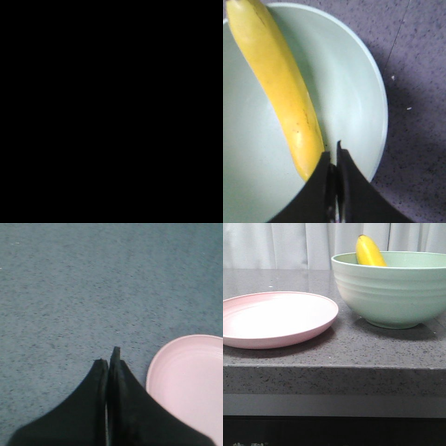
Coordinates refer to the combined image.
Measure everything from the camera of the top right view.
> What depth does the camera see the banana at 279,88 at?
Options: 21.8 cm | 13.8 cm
21.8 cm
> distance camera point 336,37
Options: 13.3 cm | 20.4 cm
20.4 cm
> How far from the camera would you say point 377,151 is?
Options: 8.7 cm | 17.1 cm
17.1 cm
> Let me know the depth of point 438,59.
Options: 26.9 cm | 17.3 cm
26.9 cm
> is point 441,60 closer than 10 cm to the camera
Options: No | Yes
No
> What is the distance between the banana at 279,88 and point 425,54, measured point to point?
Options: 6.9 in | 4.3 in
6.9 in
